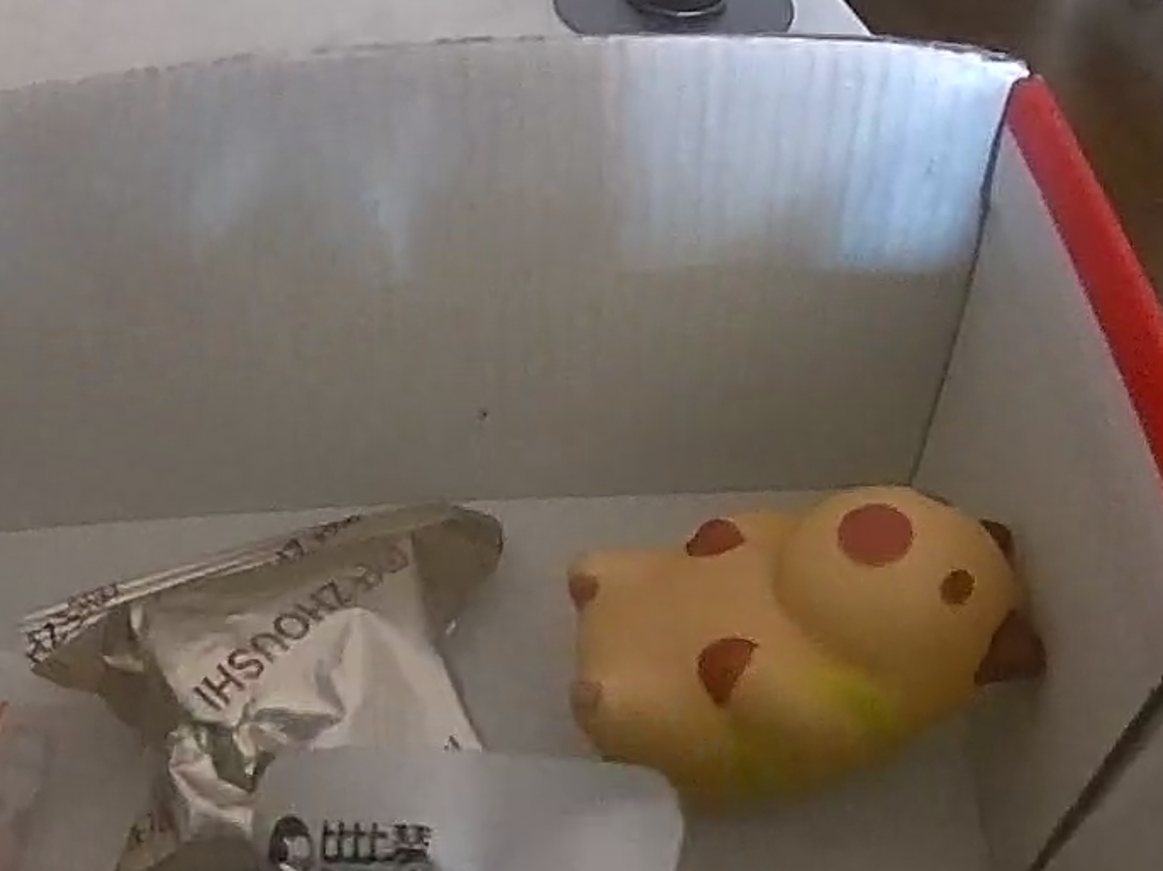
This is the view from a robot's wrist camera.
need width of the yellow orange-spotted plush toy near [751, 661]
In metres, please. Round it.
~0.05 m
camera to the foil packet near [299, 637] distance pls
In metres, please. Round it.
~0.20 m
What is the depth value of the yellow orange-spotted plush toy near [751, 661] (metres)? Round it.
~0.19 m
